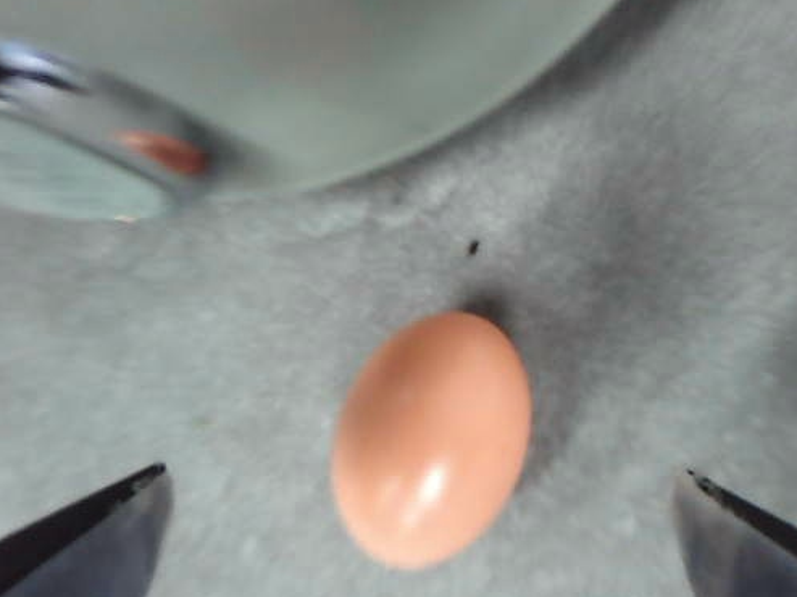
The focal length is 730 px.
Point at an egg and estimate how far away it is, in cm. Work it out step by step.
Location: (434, 438)
Edges: (369, 554), (494, 324)
Apparent span = √((494 − 369)² + (554 − 324)²) = 262 px
Physical span ≈ 5.7 cm
Depth = focal length × physical span / apparent span = 730 × 5.7 / 262 = 15.9 cm
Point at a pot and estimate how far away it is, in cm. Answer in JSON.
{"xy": [392, 58], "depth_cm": 10.9}
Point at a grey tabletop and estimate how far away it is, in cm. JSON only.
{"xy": [749, 252], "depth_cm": 17.1}
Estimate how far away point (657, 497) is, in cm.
17.5
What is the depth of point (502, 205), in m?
0.183
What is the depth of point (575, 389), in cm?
17.9
